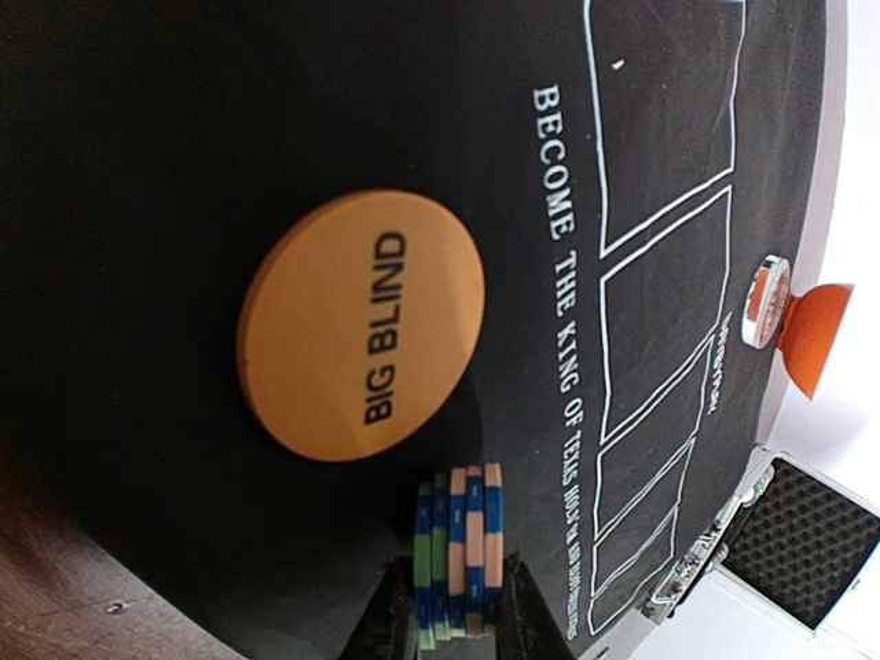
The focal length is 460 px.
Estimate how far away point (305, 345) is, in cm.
6.9
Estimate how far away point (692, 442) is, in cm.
25.1
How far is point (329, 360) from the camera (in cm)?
7.3
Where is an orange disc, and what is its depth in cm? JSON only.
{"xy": [362, 315], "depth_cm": 7.3}
